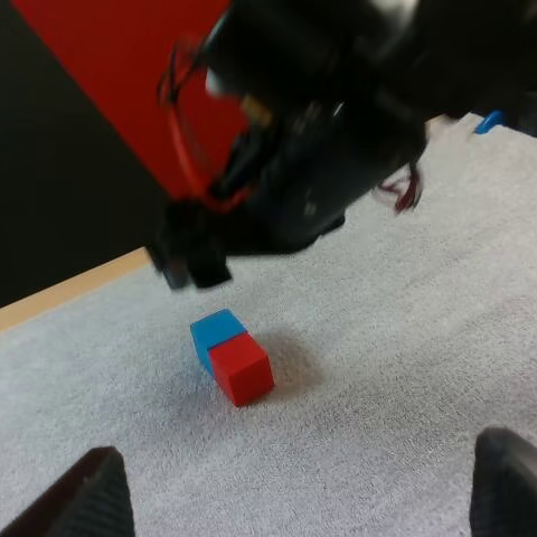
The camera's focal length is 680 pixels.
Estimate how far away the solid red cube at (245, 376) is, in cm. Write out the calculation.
Physical size: about 5.5 cm
Edge pixels: (228, 340), (256, 397)
Size in pixels = sqrt((256 - 228)^2 + (397 - 340)^2) = 64 px
Distance = focal length * physical size / size in pixels = 680 * 5.5 / 64 = 58.4 cm
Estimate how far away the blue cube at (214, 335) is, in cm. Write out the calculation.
Physical size: about 4.8 cm
Edge pixels: (196, 353), (234, 316)
Size in pixels = sqrt((234 - 196)^2 + (353 - 316)^2) = 53 px
Distance = focal length * physical size / size in pixels = 680 * 4.8 / 53 = 61.6 cm
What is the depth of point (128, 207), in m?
1.124
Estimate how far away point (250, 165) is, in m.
0.364
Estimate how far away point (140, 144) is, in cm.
108.3
